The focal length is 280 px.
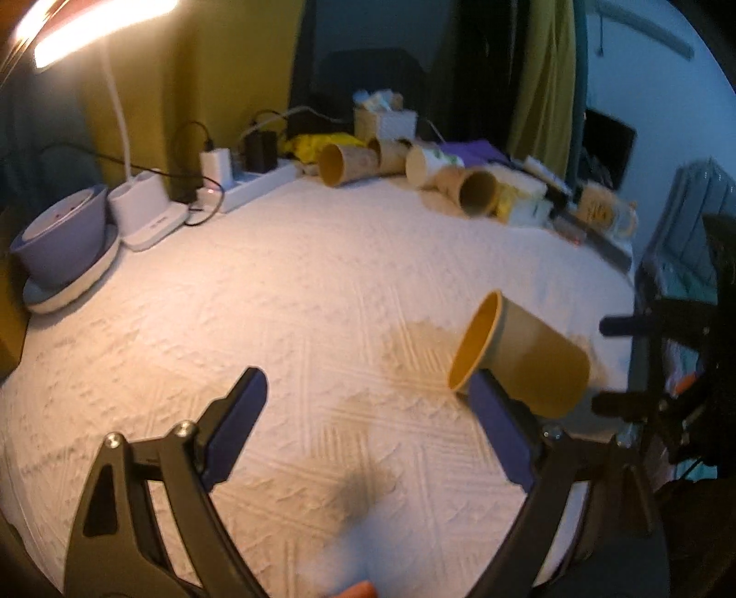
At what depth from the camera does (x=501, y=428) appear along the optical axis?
0.271ft

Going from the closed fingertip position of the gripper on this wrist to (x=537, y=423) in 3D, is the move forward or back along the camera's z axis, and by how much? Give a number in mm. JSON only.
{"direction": "back", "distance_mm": 56}

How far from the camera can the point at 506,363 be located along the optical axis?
12.5 centimetres

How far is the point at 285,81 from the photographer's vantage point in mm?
358

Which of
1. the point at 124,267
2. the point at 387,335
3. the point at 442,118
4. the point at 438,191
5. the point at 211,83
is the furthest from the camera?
the point at 442,118

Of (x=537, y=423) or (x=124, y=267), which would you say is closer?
(x=537, y=423)

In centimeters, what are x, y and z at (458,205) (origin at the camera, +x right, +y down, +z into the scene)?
(12.7, -12.6, 35.2)

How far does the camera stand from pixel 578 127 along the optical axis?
731 millimetres

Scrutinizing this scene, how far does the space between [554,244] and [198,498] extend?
44.9 cm

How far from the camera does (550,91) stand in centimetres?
68.0

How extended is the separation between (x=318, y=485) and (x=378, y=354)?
98mm

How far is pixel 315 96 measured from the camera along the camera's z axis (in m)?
0.463

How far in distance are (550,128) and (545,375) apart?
3.736 feet

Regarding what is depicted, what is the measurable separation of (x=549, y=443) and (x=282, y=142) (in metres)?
0.557

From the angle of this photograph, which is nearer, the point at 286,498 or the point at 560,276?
the point at 286,498

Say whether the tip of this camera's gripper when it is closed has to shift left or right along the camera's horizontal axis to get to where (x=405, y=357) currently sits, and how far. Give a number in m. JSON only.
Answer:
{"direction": "right", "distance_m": 0.028}

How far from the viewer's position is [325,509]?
0.372 ft

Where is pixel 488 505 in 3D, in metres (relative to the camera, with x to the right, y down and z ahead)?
(0.069, 0.116, 0.115)

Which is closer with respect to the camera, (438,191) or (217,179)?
(217,179)

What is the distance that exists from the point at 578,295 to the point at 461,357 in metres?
0.206

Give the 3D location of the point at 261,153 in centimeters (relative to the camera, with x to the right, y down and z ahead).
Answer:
(-15.9, -22.3, 37.3)

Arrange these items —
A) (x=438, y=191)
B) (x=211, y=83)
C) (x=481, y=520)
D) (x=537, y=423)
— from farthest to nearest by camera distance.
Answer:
(x=438, y=191), (x=211, y=83), (x=481, y=520), (x=537, y=423)

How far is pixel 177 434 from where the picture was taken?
6.6 cm

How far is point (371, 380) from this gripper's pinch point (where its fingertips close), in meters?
0.051

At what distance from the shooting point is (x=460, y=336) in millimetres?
211

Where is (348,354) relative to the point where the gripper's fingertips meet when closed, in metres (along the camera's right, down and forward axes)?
(-0.011, 0.004, 0.061)

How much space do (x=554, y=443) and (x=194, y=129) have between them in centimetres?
48.9
